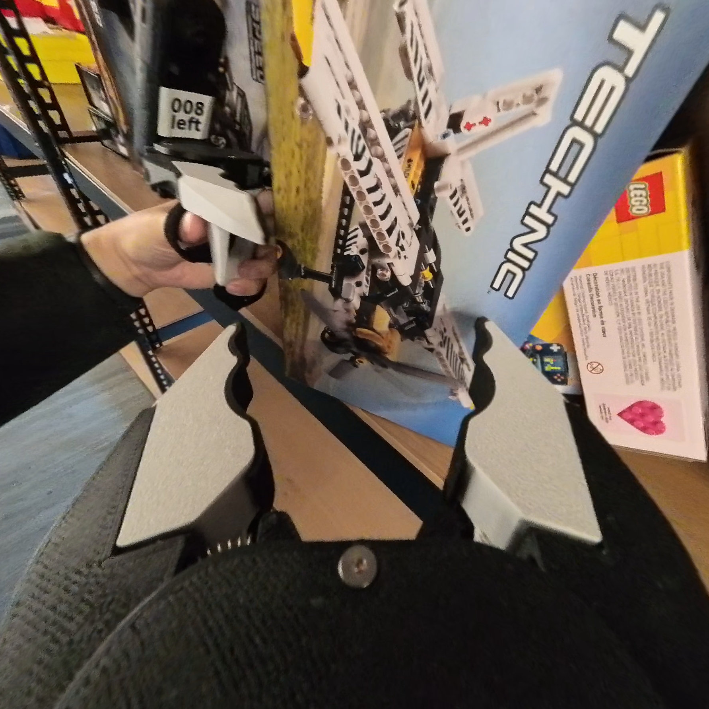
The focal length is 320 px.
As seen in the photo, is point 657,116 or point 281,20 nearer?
point 657,116

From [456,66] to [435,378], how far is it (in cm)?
14.0

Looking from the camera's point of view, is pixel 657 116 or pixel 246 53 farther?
pixel 246 53

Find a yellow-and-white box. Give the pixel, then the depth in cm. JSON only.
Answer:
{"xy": [642, 317], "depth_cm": 18.6}

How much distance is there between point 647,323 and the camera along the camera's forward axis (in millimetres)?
186

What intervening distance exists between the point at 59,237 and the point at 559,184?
33.9 cm

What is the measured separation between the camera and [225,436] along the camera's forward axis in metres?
0.079

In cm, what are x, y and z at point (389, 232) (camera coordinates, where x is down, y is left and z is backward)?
(-5.6, -1.6, -14.2)

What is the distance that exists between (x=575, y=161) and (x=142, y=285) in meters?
0.309

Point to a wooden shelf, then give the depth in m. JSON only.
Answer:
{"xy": [337, 474], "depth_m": 0.744}

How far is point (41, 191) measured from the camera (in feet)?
5.083

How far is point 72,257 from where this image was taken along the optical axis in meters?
0.255

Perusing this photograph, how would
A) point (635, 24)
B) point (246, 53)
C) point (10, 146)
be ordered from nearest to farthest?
1. point (635, 24)
2. point (246, 53)
3. point (10, 146)

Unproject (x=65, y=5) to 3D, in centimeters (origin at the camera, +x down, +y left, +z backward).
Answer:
(-105.3, 86.8, -95.1)

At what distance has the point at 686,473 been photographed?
234mm

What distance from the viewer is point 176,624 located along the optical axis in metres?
0.046

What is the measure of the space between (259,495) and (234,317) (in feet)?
0.947

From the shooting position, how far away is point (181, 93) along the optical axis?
0.678 ft

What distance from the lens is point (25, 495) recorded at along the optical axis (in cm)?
126.2
